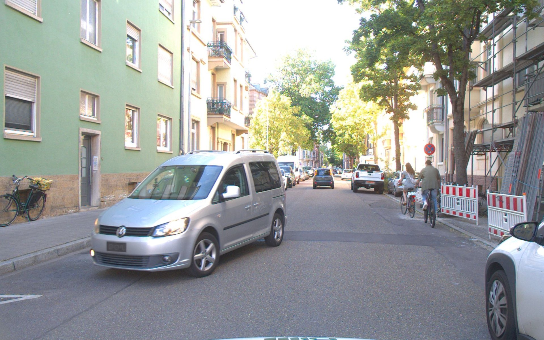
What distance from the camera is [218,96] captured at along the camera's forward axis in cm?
3029

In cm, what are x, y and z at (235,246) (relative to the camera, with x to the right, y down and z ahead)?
(-66, 122, 733)

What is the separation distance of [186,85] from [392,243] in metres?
17.1

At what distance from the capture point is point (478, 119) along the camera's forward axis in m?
23.2

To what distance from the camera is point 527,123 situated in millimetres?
12796

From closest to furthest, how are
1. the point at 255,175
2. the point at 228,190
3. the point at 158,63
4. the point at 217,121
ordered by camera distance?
the point at 228,190 → the point at 255,175 → the point at 158,63 → the point at 217,121

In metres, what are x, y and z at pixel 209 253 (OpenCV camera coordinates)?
(-0.97, 1.19, 6.64)

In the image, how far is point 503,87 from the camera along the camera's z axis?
19.9 metres

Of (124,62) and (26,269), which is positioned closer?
(26,269)

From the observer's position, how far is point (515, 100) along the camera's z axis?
60.7 ft

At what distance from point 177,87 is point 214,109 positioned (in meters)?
5.90

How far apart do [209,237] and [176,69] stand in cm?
1719

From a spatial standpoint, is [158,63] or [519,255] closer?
[519,255]

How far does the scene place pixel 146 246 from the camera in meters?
6.09

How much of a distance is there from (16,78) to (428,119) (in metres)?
26.3

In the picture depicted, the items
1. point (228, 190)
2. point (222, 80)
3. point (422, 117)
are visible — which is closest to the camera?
point (228, 190)

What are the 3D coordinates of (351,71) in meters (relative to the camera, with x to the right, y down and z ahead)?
(5.09, -6.16, 30.86)

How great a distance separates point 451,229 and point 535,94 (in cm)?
533

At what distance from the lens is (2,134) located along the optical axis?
10579 millimetres

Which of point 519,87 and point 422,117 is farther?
point 422,117

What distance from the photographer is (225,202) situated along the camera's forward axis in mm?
7128

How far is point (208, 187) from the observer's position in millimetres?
8812

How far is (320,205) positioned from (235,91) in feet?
51.0
